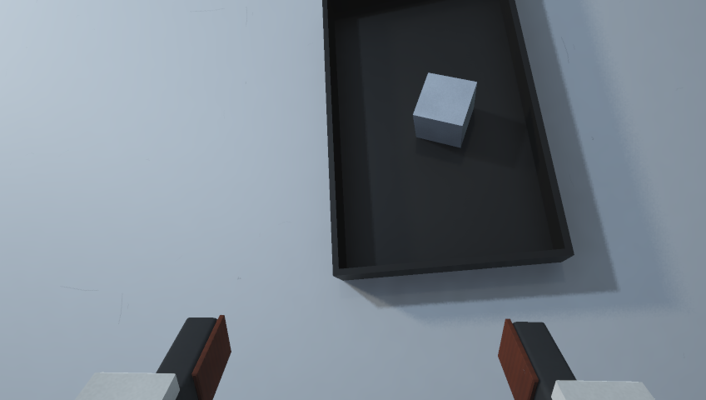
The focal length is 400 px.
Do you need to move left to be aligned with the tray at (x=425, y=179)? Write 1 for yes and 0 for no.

0

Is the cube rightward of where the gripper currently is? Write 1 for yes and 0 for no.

1

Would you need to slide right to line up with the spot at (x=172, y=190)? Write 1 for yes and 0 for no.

0

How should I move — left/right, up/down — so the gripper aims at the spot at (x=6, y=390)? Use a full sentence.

The alignment correction needed for the spot at (x=6, y=390) in the gripper frame is 24.8 centimeters left and 14.6 centimeters down.

